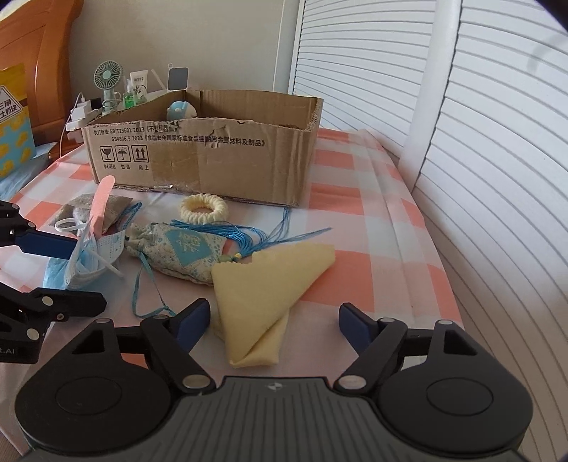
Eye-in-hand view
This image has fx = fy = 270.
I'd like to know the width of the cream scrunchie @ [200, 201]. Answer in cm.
4.3
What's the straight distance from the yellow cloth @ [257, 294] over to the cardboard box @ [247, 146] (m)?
0.132
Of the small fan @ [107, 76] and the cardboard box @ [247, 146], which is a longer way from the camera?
small fan
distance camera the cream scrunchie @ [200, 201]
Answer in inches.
9.3
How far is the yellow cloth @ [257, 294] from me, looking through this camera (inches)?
5.5
